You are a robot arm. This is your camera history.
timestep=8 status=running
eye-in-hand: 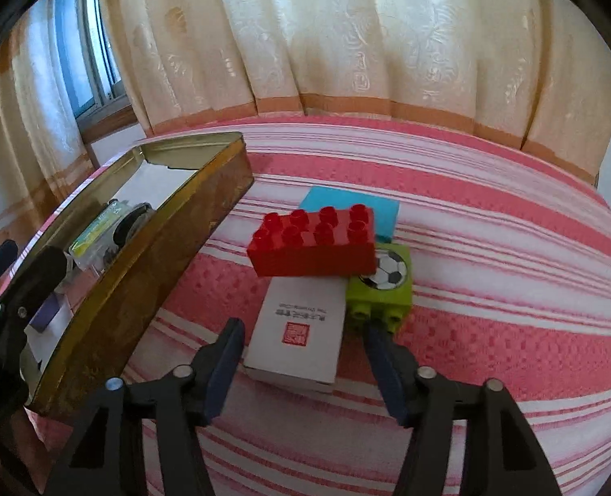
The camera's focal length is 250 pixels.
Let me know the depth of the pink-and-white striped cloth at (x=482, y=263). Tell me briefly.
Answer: That's 150 millimeters.
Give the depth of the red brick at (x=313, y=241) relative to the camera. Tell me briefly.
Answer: Maybe 115 millimeters.
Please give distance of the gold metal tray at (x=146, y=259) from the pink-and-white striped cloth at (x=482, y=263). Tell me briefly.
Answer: Just about 232 millimeters.
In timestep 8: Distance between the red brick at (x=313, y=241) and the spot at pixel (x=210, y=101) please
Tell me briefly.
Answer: Roughly 465 millimeters.
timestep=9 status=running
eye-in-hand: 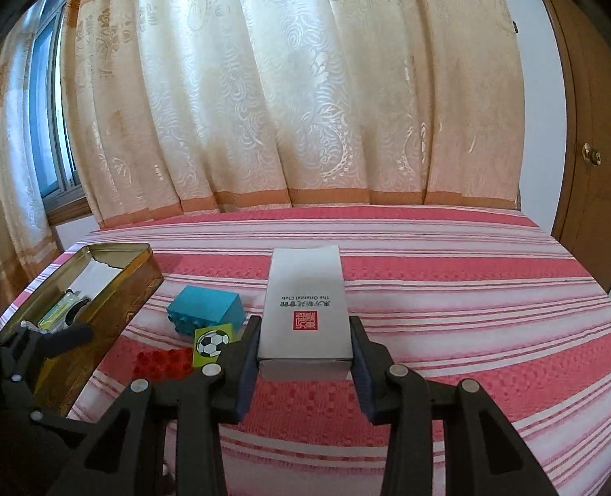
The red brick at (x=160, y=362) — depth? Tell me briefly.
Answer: Roughly 152 millimeters from the viewpoint.
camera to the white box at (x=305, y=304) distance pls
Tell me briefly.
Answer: It's about 117 millimeters away.
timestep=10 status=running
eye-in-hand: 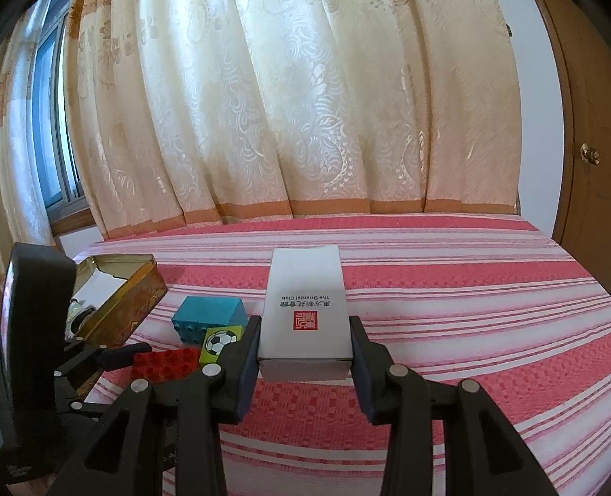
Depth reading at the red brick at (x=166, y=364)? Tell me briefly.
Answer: 152 millimeters or so.
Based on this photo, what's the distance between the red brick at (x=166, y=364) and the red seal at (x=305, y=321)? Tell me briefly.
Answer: Around 126 millimeters, point to point.
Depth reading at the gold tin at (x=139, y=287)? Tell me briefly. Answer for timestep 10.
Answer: 244 millimeters, roughly.
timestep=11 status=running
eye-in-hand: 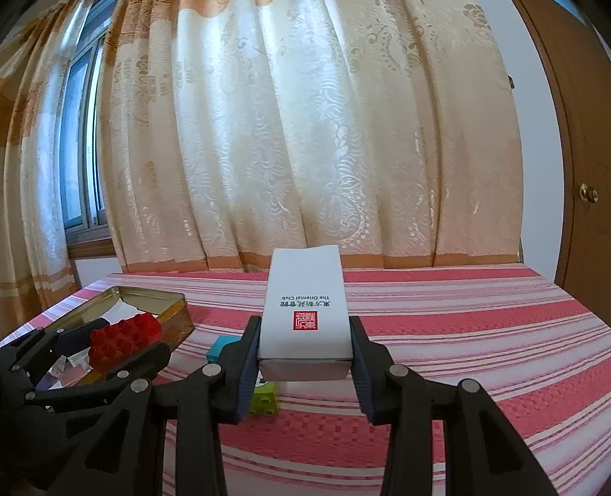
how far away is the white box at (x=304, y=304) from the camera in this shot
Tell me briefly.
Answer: Its depth is about 117 millimeters.
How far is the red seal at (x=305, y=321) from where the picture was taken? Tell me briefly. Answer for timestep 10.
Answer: 109 millimeters.
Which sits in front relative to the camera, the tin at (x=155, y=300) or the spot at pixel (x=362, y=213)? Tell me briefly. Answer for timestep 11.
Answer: the tin at (x=155, y=300)
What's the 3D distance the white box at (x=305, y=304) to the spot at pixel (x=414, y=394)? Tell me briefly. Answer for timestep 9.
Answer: Straight line: 68 millimeters.
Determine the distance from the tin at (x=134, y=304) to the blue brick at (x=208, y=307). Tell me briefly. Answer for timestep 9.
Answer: I'd say 121 millimeters.
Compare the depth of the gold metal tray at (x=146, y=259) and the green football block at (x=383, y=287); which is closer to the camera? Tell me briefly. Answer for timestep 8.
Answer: The green football block, I think.
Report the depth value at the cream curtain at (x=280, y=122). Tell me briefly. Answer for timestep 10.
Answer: 409 millimeters, roughly.
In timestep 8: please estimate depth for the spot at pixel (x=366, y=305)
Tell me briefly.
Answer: Roughly 110 millimeters.
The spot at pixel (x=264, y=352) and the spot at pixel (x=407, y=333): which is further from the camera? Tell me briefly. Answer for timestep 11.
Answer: The spot at pixel (x=407, y=333) is deeper.
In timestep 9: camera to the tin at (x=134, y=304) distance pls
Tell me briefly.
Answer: I'd say 234 millimeters.
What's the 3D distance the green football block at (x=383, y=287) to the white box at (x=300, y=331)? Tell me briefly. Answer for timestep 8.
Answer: It comes to 44 millimeters.
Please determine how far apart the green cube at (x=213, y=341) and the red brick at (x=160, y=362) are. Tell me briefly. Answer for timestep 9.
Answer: roughly 49 millimeters
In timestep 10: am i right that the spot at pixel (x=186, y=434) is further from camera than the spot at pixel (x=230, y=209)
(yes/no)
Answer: No.
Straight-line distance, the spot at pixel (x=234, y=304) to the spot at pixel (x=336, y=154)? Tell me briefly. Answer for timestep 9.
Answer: It's about 323 millimeters.
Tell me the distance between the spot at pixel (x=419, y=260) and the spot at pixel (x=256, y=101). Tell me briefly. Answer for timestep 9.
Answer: Roughly 359 millimeters in a straight line.
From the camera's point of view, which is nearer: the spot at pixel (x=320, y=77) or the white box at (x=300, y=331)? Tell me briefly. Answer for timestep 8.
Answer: The nearer one is the white box at (x=300, y=331).
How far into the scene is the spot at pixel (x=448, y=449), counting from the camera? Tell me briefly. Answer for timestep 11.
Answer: The depth is 49 millimeters.
